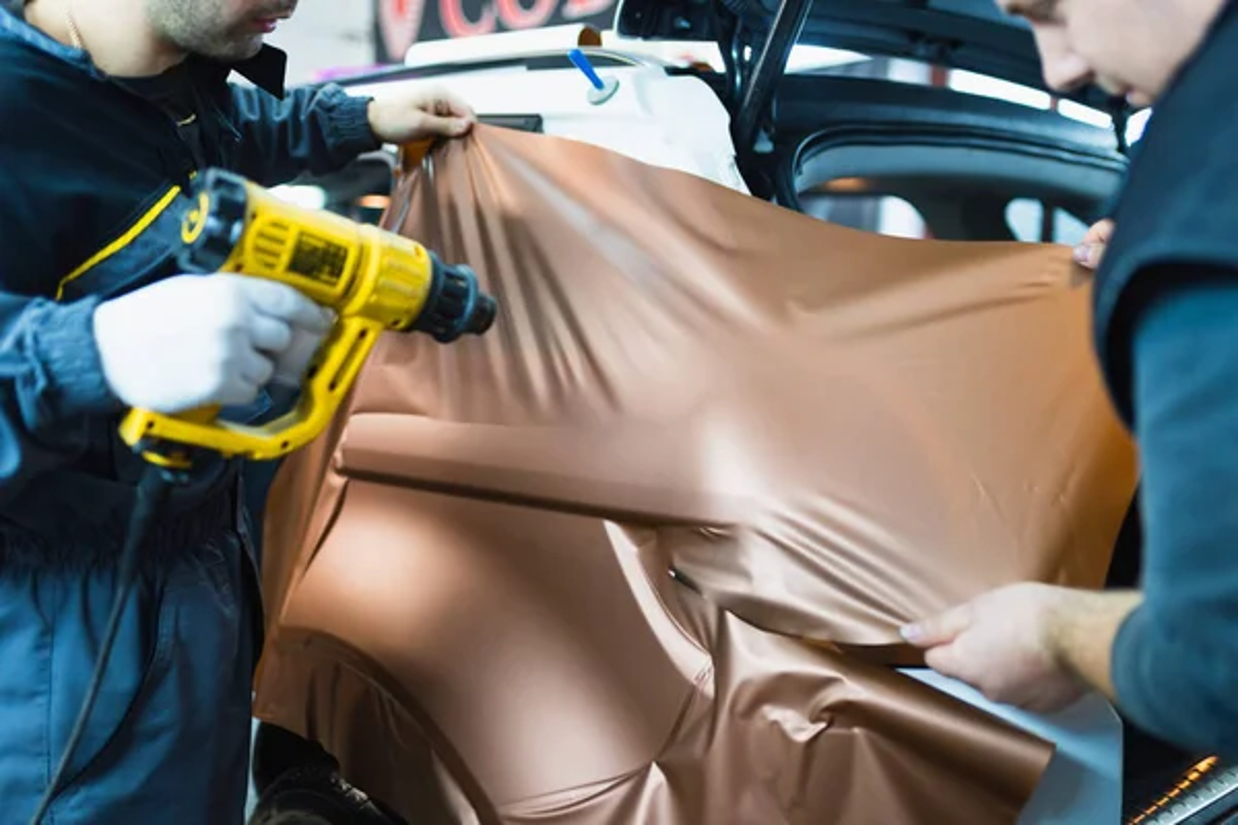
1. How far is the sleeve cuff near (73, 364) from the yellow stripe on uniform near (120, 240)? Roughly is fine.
I get 16 centimeters.
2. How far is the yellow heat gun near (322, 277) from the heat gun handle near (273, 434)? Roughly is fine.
I get 11 centimeters.
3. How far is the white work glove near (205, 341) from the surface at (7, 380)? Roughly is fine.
I get 14 centimeters.
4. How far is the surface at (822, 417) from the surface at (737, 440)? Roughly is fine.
I get 6 centimeters.
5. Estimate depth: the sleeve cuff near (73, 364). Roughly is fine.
It's 104 centimeters away.
